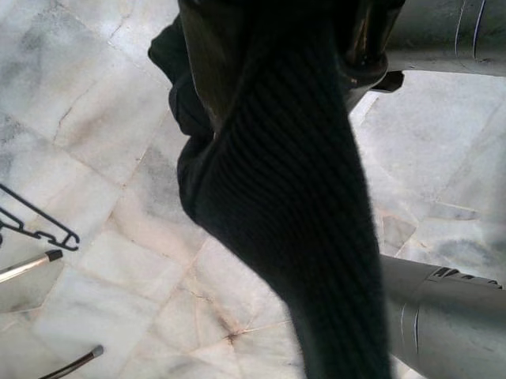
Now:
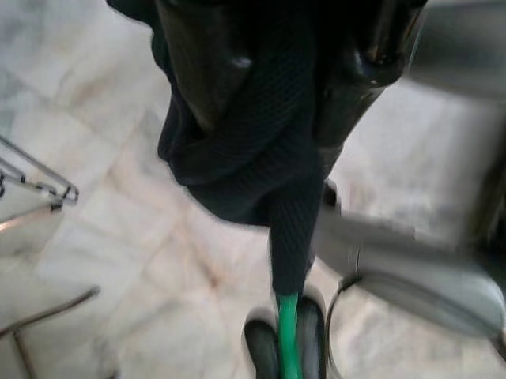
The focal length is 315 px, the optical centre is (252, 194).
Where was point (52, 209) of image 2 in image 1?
[51, 259]
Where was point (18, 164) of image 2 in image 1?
[16, 211]
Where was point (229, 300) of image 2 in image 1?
[250, 358]
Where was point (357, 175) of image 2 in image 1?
[392, 207]
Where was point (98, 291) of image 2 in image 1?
[102, 350]
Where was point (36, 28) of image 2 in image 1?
[35, 69]
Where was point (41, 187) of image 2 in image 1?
[39, 236]
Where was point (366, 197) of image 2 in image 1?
[403, 233]
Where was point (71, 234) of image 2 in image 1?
[72, 286]
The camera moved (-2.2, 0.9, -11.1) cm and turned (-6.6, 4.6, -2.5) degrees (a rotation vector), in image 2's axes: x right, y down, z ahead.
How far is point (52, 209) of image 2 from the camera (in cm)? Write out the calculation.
Match in image 1: (51, 259)
Lens distortion: small
With the camera's turn undone = (51, 259) rotated by (6.6, -4.6, 2.5) degrees = (15, 215)
Parallax in x = 15 − 52 = -37 px
Pixels from centre = 15 − 252 = -237 px
Depth = (focal length × move right − pixels from centre × move ahead) ÷ parallax = (315 × (-2.2) − (-237) × (-11.1)) ÷ (-37) = (-693 − 2630.7) ÷ (-37) = -3323.7 ÷ (-37) = 89.8 cm
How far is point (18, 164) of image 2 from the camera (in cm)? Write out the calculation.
Match in image 1: (16, 211)
Lens distortion: small
With the camera's turn undone = (16, 211) rotated by (6.6, -4.6, 2.5) degrees = (-26, 163)
Parallax in x = -26 − 18 = -44 px
Pixels from centre = -26 − 252 = -278 px
Depth = (focal length × move right − pixels from centre × move ahead) ÷ parallax = (315 × (-2.2) − (-278) × (-11.1)) ÷ (-44) = (-693 − 3085.8) ÷ (-44) = -3778.8 ÷ (-44) = 85.9 cm
